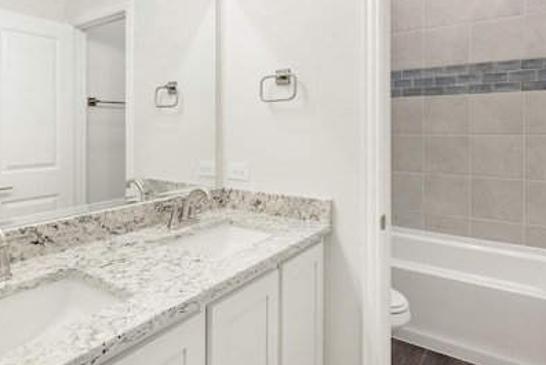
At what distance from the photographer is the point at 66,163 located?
1255 millimetres

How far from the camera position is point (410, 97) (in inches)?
124

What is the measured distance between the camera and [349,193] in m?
1.67

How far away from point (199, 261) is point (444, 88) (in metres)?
2.50

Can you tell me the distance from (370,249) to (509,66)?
1.97 meters

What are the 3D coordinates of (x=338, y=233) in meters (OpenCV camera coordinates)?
(0.26, 0.20, 1.71)

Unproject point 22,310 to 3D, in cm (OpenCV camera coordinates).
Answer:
(-64, 33, 94)

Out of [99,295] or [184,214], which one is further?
[184,214]

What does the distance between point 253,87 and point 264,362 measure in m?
1.16

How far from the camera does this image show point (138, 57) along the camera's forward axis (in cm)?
154

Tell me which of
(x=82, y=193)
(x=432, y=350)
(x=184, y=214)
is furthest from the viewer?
(x=432, y=350)

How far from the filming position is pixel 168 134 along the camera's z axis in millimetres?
1728

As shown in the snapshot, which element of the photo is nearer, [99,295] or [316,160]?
[99,295]

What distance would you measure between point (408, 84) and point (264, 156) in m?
1.79

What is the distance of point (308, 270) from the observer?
157 cm

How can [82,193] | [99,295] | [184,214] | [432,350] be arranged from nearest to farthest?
[99,295] < [82,193] < [184,214] < [432,350]

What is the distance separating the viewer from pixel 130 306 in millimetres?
870

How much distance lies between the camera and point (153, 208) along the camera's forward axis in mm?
1602

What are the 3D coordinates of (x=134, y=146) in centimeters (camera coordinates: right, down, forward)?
(-58, -15, 155)

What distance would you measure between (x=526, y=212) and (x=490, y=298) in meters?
0.77

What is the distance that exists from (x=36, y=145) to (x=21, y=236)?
0.29 metres

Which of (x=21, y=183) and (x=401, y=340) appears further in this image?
(x=401, y=340)

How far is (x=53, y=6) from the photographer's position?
1.13 meters
